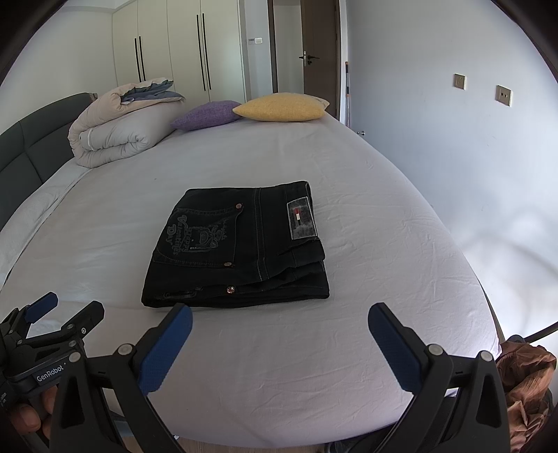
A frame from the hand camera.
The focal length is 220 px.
> nearer the camera? the surface at column 371, row 355 or the surface at column 223, row 281
surface at column 371, row 355
> I want to know how far the spot @ column 241, row 244 is from the camera. Answer in cm. Digits only.
28.2
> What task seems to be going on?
A robot seems to be folding a dark garment on a bed.
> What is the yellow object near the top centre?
Pillow
> Determine whether the bed @ column 384, row 216 is located at a distance greater than 20 centimeters from the camera. Answer yes or no.
yes
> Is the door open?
Yes, the door is open.
> For the log: distance between the bed @ column 384, row 216 and the spot @ column 241, row 244? Answer in cm. Digits only.
25.5
